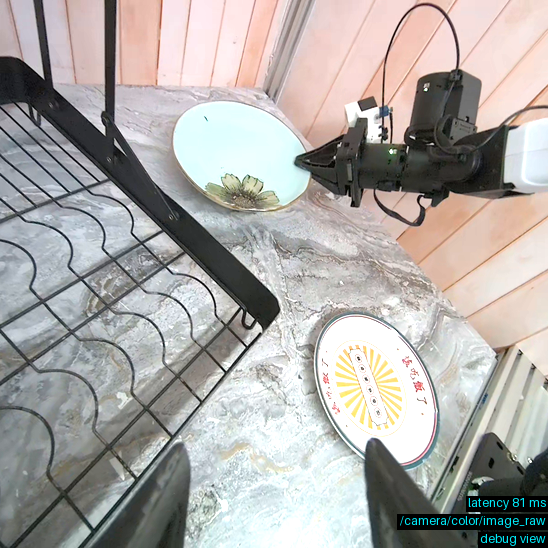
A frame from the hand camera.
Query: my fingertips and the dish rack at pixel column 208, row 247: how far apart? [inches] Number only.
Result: 10.4
